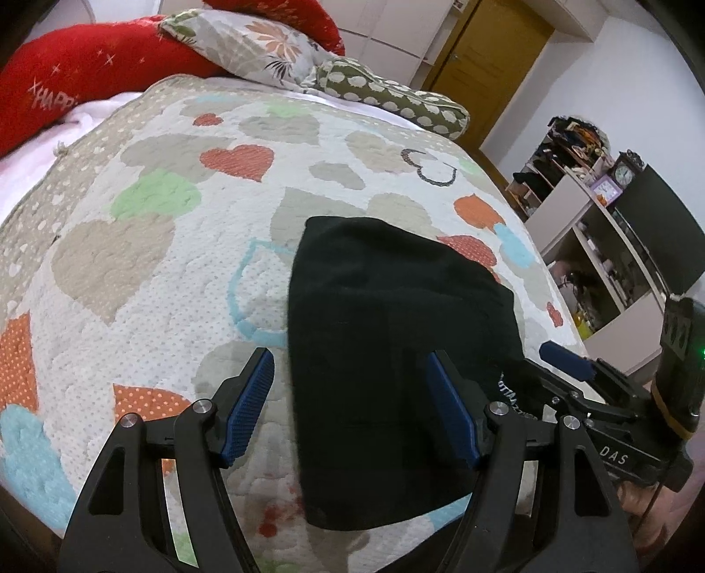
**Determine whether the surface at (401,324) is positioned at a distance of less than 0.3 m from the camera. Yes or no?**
Yes

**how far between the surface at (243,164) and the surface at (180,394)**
252 mm

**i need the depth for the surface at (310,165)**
312 mm

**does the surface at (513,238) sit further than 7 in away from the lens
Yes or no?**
Yes

